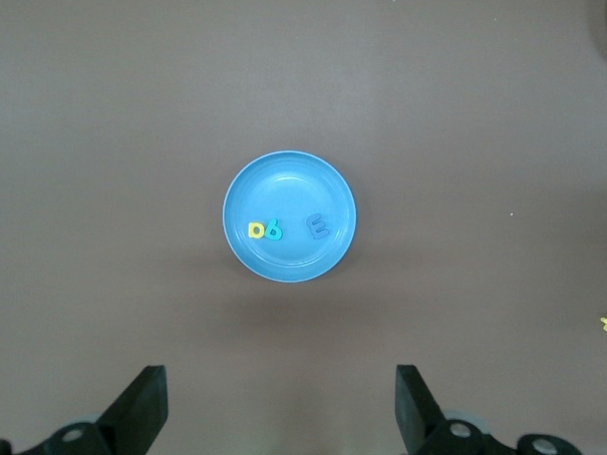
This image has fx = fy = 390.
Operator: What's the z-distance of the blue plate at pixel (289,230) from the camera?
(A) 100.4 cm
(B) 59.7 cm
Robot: (B)
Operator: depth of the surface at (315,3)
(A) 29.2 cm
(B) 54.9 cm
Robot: (B)
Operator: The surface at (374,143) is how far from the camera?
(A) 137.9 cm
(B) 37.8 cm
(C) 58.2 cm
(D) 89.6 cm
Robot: (C)
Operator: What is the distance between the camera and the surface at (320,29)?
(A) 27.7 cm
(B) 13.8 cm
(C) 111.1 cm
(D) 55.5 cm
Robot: (D)
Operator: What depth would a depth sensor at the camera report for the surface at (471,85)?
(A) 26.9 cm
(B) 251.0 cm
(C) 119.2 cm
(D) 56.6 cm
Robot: (D)
